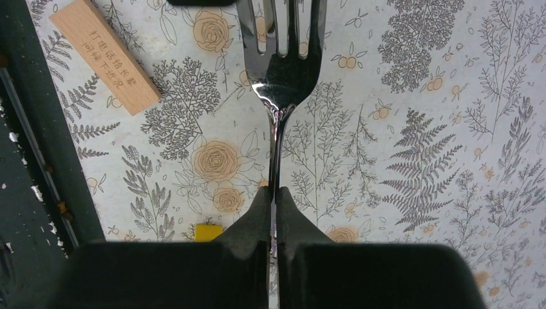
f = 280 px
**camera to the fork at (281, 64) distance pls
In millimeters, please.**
Approx. 128 millimeters.

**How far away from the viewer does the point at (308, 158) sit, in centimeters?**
Approx. 26.9 centimeters.

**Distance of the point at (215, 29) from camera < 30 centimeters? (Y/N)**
Y.

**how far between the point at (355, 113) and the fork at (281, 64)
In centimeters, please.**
Approx. 15.2 centimeters.

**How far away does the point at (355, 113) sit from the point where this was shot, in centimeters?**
Approx. 26.1 centimeters.

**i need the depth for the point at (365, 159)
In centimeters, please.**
Approx. 28.4 centimeters.

